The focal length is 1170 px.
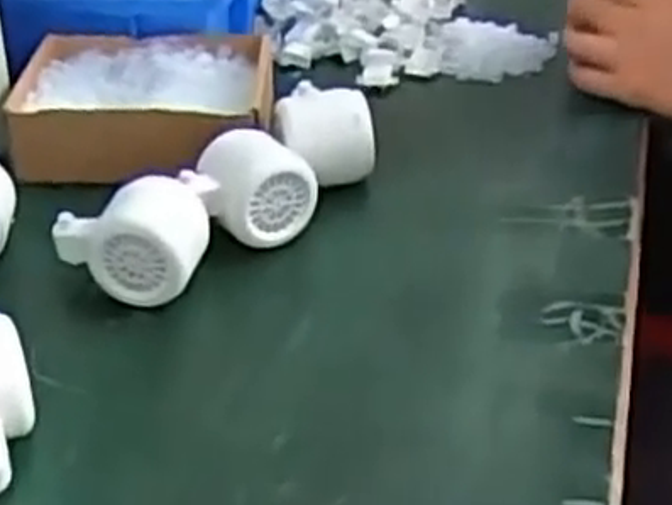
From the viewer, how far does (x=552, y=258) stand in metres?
0.691

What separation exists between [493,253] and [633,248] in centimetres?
7.8

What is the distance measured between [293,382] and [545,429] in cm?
12.0

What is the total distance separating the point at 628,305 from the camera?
64.2 centimetres

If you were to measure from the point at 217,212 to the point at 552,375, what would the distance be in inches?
8.30

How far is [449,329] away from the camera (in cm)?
62.5

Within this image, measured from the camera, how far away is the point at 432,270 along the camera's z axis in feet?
2.213

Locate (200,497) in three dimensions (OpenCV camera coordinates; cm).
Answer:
(-6.0, 10.9, 51.8)

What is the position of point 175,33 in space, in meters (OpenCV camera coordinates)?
(-0.119, -0.162, 0.861)

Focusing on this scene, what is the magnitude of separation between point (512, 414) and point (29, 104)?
403 mm

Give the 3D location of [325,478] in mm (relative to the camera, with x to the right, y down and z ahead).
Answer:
(-5, 100, 526)

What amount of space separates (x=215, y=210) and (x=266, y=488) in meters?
0.208

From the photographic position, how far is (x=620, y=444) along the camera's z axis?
552 mm

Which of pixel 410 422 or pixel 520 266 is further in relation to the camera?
pixel 520 266

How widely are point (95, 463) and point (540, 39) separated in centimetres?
57.5

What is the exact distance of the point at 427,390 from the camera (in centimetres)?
58.1

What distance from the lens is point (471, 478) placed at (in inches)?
20.76

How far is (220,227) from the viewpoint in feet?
2.248

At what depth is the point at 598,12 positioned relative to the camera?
2.806 feet
